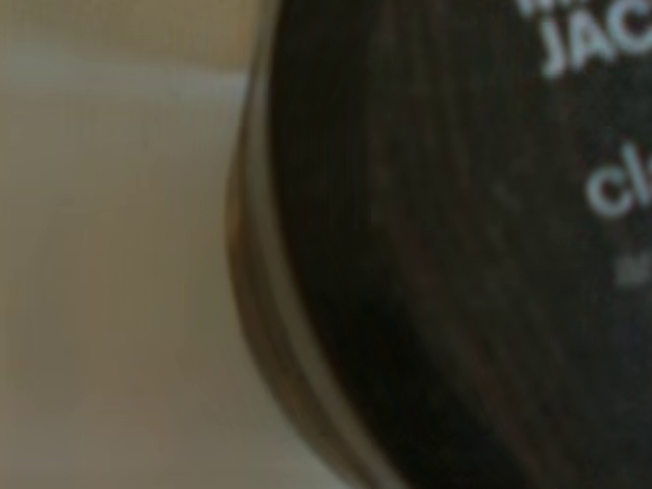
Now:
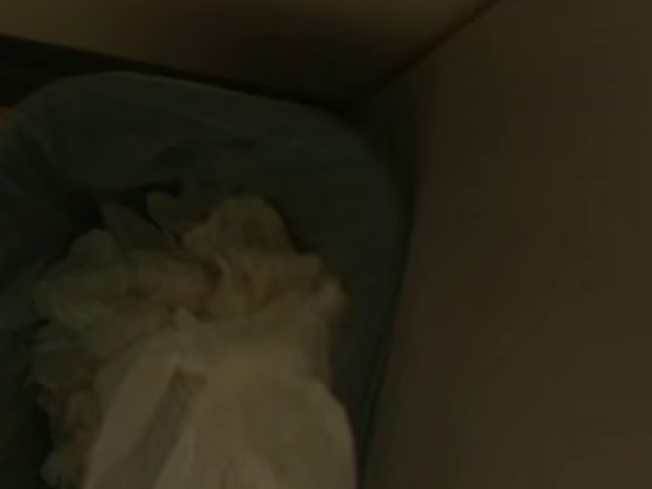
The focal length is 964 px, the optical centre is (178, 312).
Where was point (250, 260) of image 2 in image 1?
hidden
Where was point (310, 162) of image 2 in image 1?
hidden
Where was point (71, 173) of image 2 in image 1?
out of view
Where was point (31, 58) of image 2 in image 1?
out of view
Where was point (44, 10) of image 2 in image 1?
out of view
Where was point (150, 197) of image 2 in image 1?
out of view
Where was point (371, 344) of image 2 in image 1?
out of view
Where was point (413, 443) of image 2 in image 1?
out of view
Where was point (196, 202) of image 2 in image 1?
out of view
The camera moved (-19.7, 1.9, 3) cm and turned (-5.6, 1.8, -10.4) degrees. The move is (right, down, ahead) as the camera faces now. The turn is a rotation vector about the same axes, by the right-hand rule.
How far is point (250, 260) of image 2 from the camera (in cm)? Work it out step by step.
Match in image 1: hidden, so can't triangulate
Depth by eye ≈ 76.5 cm
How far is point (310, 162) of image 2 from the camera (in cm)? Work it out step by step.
Match in image 1: hidden, so can't triangulate
Depth by eye ≈ 61.4 cm
